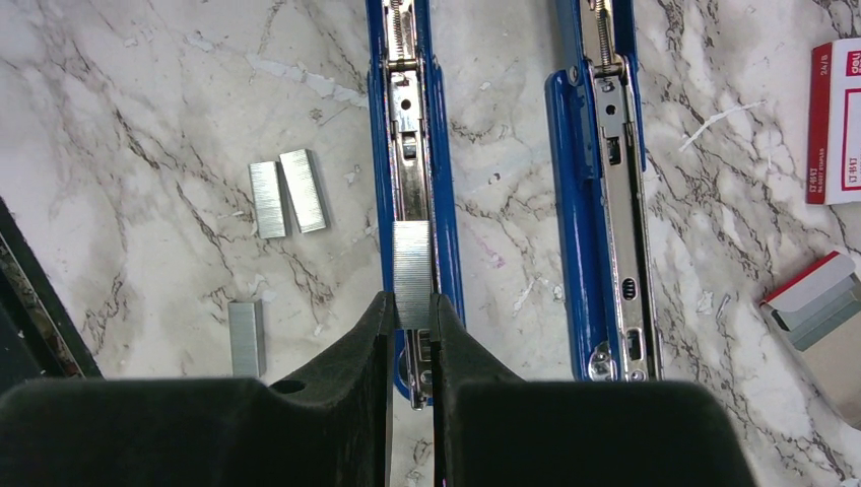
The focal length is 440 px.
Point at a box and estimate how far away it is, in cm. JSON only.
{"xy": [835, 78], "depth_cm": 18.3}
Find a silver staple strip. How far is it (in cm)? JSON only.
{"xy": [300, 178], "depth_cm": 19.0}
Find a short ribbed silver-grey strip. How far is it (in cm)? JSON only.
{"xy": [413, 284], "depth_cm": 14.7}
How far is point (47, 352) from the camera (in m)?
0.210
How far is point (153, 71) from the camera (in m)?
0.191
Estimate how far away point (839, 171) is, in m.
0.187
